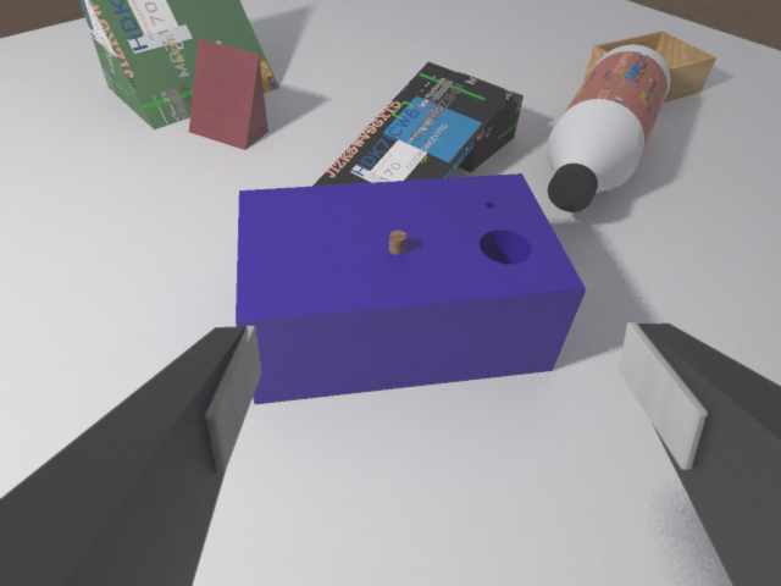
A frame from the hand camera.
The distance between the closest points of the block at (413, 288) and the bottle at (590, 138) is 4.6 cm.
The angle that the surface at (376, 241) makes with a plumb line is 90 degrees.
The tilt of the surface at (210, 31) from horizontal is 49 degrees.
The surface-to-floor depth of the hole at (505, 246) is 2.0 cm.
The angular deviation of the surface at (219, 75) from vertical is 27 degrees.
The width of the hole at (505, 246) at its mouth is 2.6 cm.
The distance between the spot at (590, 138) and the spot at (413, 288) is 20.1 cm.
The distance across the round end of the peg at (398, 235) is 0.8 cm.
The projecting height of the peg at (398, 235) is 0.9 cm.
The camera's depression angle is 46 degrees.
